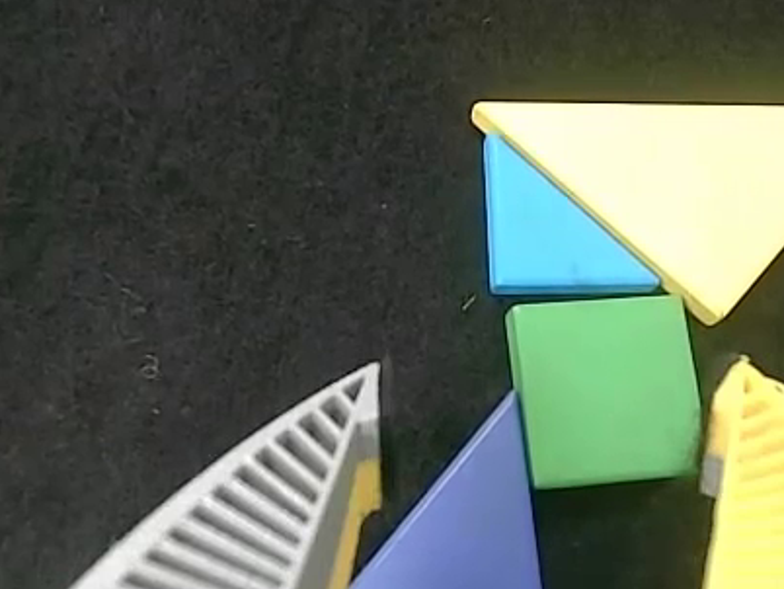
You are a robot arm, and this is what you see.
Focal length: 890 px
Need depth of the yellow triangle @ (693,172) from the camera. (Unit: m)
Approx. 0.190 metres.
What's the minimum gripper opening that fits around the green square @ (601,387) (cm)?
Approx. 3.6 centimetres.
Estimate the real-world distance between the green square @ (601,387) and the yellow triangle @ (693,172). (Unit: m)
Approx. 0.052 metres.
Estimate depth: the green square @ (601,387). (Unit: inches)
Approx. 6.8 inches.
